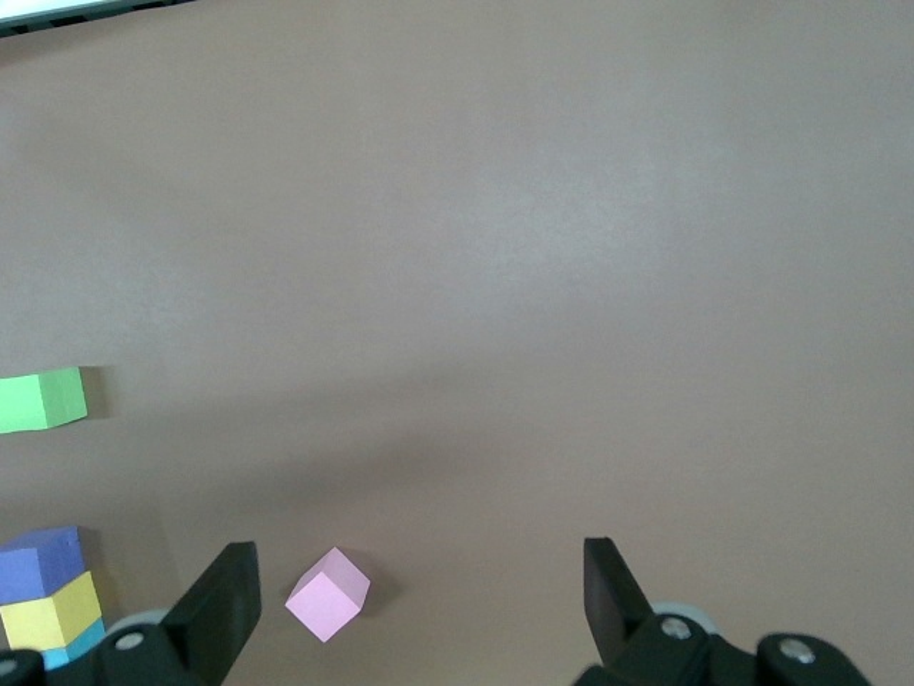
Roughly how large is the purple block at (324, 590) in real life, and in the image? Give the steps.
Real size ≈ 7.1 cm
Endpoints: (307, 573), (352, 618)
Size in pixels = √((352 − 307)² + (618 − 573)²) = 64 px
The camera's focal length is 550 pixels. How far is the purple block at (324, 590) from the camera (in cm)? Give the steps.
Distance = focal length × real size / size in pixels = 550 × 7.1 / 64 = 61.0 cm
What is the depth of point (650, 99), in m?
0.59
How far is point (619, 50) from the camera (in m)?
0.59
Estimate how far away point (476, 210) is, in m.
0.61
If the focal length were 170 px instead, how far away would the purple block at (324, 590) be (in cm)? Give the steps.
Distance = focal length × real size / size in pixels = 170 × 7.1 / 64 = 18.9 cm
